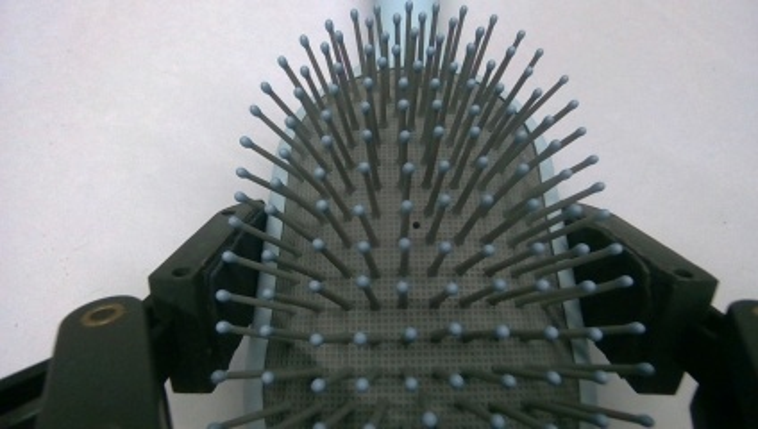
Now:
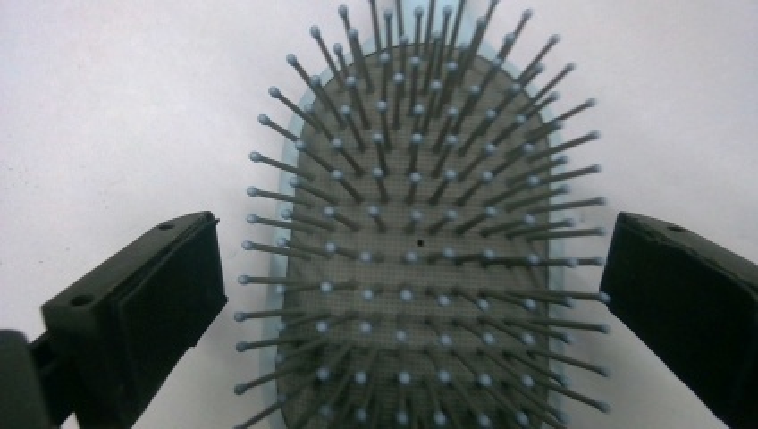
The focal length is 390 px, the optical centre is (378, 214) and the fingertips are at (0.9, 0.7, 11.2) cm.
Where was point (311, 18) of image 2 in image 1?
[276, 52]
